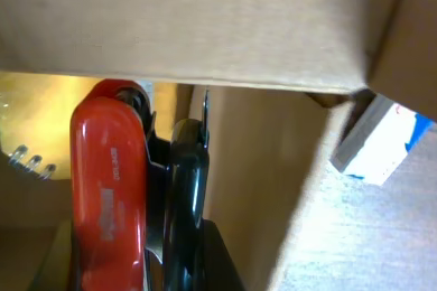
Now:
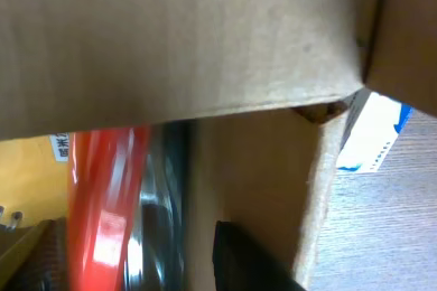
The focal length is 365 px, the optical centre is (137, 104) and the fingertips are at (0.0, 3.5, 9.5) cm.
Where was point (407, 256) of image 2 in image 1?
[396, 272]
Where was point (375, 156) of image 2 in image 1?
[383, 169]
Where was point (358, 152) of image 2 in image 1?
[367, 163]
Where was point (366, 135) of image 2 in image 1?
[378, 148]
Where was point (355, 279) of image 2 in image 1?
[345, 284]
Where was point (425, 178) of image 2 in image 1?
[425, 200]
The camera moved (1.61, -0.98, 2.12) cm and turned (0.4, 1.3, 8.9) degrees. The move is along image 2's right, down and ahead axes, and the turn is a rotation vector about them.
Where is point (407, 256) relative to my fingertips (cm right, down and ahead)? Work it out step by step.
Match in image 1: (396, 272)
Lens distortion: small
Without the rotation = (396, 272) rotated by (-0.4, -1.3, -8.9) degrees = (407, 231)
Parallax in y = 231 − 256 = -25 px
Pixels from centre = 231 − 104 = 127 px
Depth = (focal length × move down − pixels from centre × move ahead) ÷ parallax = (365 × (-0.98) − 127 × 2.12) ÷ (-25) = (-357.7 − 269.24) ÷ (-25) = -626.94 ÷ (-25) = 25.1 cm
Right of the camera ≈ 18.8 cm
Down from the camera ≈ 10.7 cm
From the fingertips = (right, down, depth) − fingertips = (18.8, 10.7, 25.1) − (0.0, 3.5, 9.5) = (18.8, 7.2, 15.6) cm
Between the fingers? no
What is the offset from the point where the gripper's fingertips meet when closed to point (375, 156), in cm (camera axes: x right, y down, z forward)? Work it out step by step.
Match in image 1: (383, 169)
Lens distortion: small
Without the rotation = (383, 169) rotated by (-0.4, -1.3, -8.9) degrees = (379, 133)
Parallax in y = 133 − 156 = -23 px
Pixels from centre = 133 − 104 = 29 px
Depth = (focal length × move down − pixels from centre × move ahead) ÷ parallax = (365 × (-0.98) − 29 × 2.12) ÷ (-23) = (-357.7 − 61.48) ÷ (-23) = -419.18 ÷ (-23) = 18.2 cm
Right of the camera ≈ 12.0 cm
Down from the camera ≈ 2.6 cm
From the fingertips = (right, down, depth) − fingertips = (12.0, 2.6, 18.2) − (0.0, 3.5, 9.5) = (12.0, -0.9, 8.7) cm
Between the fingers? no
